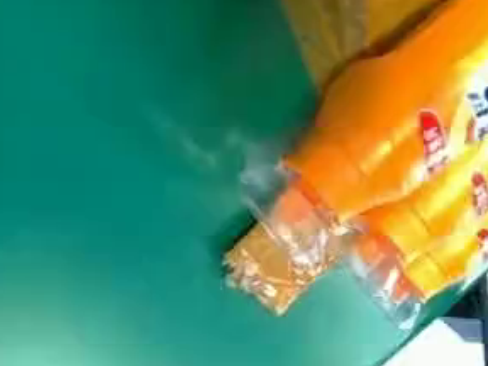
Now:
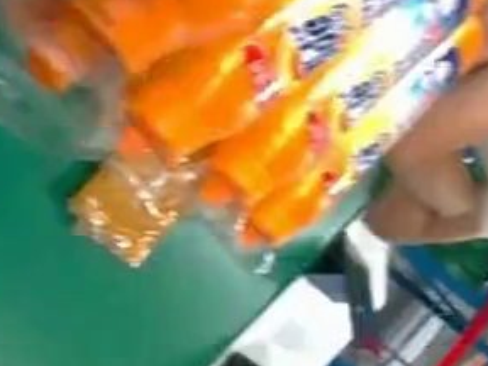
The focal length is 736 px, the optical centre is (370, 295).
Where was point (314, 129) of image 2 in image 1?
[477, 189]
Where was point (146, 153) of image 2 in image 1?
[306, 214]
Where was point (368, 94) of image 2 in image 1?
out of view
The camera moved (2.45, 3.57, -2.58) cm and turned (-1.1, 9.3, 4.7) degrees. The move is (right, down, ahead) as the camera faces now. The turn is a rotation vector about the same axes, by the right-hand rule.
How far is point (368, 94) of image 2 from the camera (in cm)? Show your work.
In image 1: out of view, so can't triangulate
Depth by eye: about 53.2 cm
